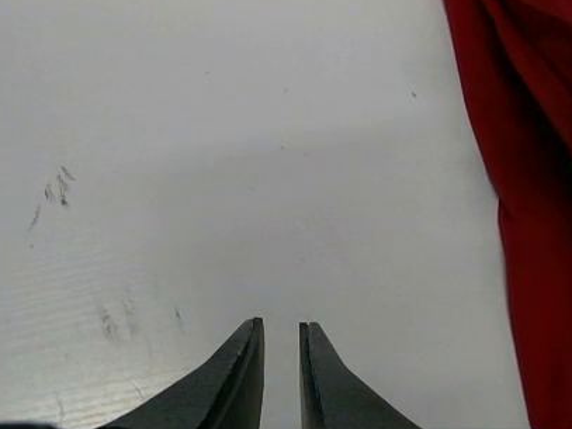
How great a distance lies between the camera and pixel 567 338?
0.330 m

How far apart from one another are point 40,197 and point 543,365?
318 millimetres

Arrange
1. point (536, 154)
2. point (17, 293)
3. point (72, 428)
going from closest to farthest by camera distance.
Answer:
point (72, 428), point (17, 293), point (536, 154)

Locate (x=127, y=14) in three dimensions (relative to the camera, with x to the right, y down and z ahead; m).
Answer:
(-0.107, -0.134, 0.388)

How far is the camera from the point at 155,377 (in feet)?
0.972

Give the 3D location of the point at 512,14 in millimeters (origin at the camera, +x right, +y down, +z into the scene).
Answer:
(170, -149, 420)

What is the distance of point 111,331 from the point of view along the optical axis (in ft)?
0.994

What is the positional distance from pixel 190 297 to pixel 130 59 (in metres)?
0.167

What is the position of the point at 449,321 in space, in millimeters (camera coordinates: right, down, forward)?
(101, 66, 334)

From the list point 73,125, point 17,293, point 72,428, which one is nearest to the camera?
point 72,428

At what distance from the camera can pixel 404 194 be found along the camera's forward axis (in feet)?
1.199

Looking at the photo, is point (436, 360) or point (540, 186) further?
point (540, 186)

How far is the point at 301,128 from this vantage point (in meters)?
0.373

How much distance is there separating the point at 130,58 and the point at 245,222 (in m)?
0.137

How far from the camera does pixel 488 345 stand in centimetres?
33.1

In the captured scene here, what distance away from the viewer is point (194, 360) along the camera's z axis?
0.994ft

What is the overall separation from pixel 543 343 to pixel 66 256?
290mm

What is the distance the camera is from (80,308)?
306 millimetres

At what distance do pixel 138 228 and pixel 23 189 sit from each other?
71 millimetres

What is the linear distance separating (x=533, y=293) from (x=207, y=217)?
0.210 meters

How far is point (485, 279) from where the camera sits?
1.147 ft

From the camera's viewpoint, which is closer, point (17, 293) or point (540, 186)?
point (17, 293)

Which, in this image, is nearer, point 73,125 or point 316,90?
point 73,125
